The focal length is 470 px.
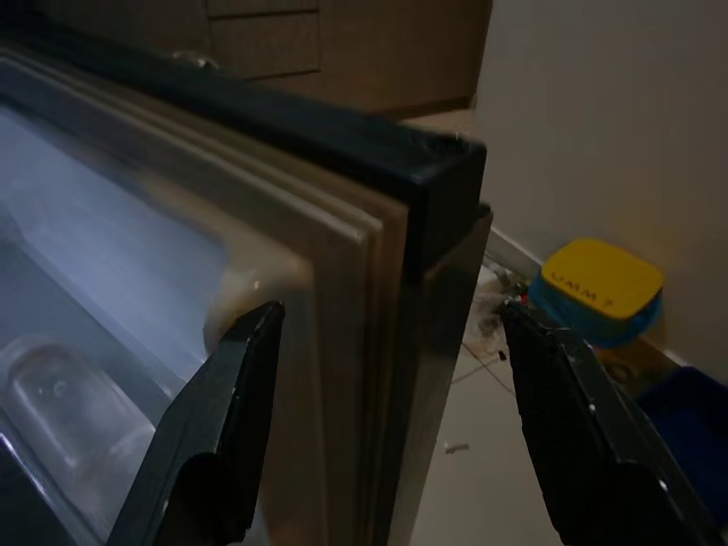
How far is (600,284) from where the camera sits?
90.5 cm

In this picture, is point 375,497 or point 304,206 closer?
point 304,206

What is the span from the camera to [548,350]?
85mm

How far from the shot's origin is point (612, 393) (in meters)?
0.074

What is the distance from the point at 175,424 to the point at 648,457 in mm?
70

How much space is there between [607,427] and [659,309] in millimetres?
1010

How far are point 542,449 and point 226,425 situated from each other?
5.9 cm

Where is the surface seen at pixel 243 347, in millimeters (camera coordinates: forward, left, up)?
(85, 23, -14)

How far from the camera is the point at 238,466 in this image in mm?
74

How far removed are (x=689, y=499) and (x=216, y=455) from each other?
0.065 m

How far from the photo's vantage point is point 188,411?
73 millimetres

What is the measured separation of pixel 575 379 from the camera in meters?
0.076

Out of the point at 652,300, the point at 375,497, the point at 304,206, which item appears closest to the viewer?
the point at 304,206

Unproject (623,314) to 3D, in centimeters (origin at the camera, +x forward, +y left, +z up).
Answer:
(86.1, -47.6, -7.9)

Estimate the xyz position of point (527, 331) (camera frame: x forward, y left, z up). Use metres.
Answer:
(0.095, -0.033, -0.012)

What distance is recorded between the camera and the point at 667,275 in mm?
916

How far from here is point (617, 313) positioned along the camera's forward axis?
2.830ft

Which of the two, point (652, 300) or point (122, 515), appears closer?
point (122, 515)

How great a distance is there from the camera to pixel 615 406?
7.2 centimetres

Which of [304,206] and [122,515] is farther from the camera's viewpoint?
[304,206]

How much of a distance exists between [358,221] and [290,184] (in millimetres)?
30

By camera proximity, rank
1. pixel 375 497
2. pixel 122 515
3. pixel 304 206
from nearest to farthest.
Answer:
pixel 122 515 < pixel 304 206 < pixel 375 497
